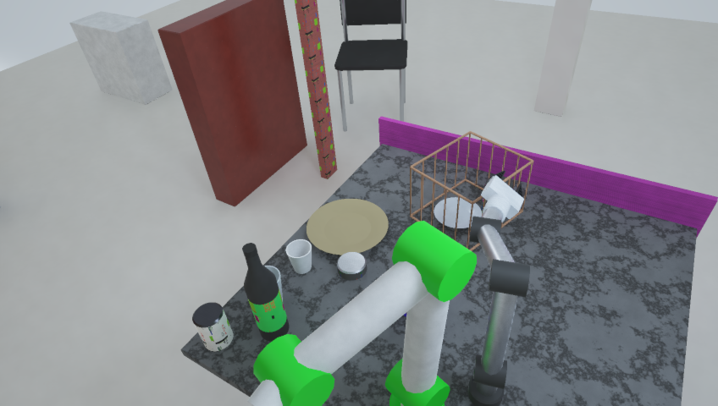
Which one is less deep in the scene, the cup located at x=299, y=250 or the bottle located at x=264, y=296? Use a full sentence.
From the camera's viewpoint, the closer of the cup located at x=299, y=250 and the bottle located at x=264, y=296 is the bottle.
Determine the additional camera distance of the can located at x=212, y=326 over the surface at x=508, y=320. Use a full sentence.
In this image, the can located at x=212, y=326 is behind the surface at x=508, y=320 by roughly 9.9 inches.
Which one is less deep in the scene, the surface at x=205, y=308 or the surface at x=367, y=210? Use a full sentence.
In the comparison between the surface at x=205, y=308 and the surface at x=367, y=210, the closer to the camera is the surface at x=205, y=308.
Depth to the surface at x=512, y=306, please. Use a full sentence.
From the viewpoint of this photo, the surface at x=512, y=306 is 32.5 inches away.
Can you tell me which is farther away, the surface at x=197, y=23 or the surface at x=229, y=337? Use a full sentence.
Given the surface at x=197, y=23 and the surface at x=229, y=337, the farther one from the lens is the surface at x=197, y=23.
